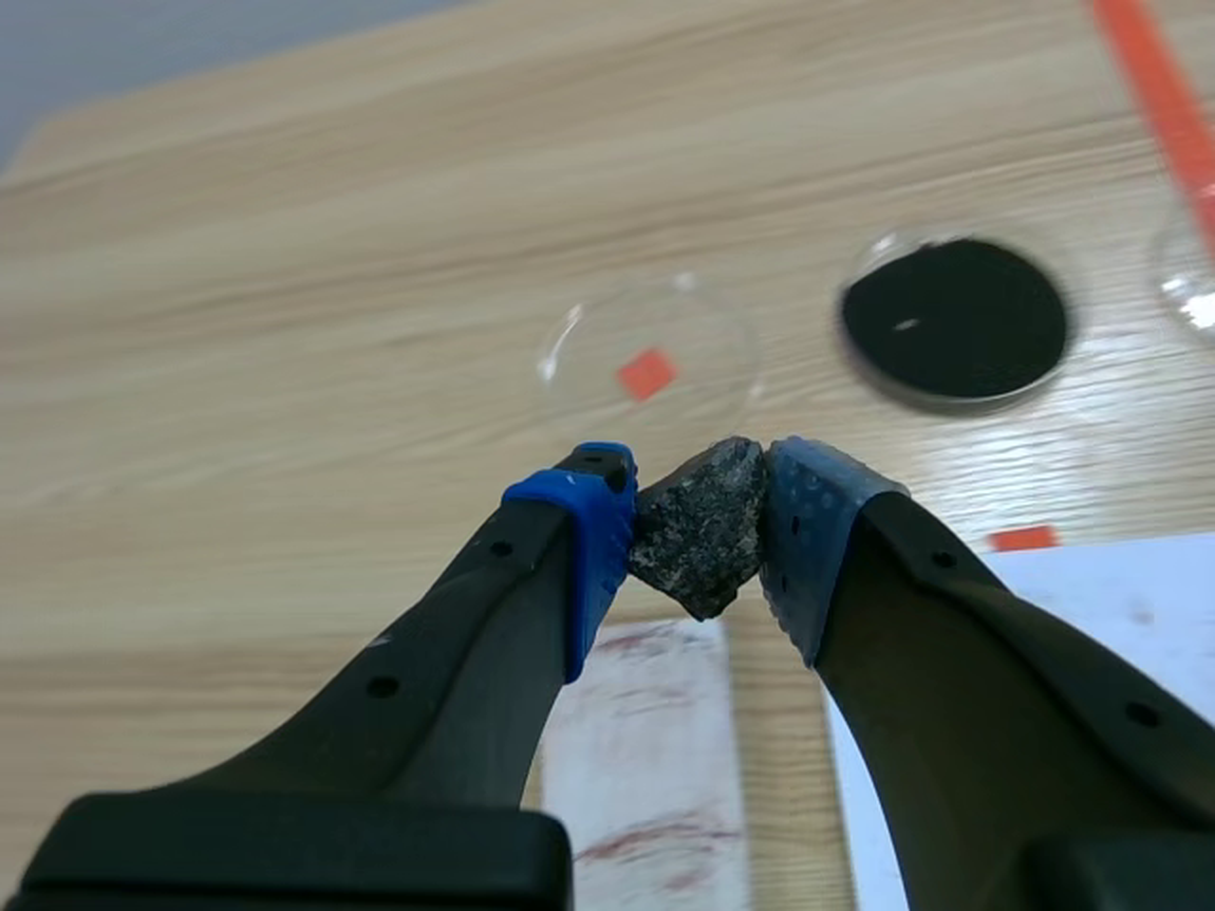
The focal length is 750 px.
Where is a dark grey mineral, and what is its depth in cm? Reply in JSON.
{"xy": [695, 547], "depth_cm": 13.0}
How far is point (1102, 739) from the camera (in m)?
0.07
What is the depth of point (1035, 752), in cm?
7.2
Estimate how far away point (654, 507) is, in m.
0.13
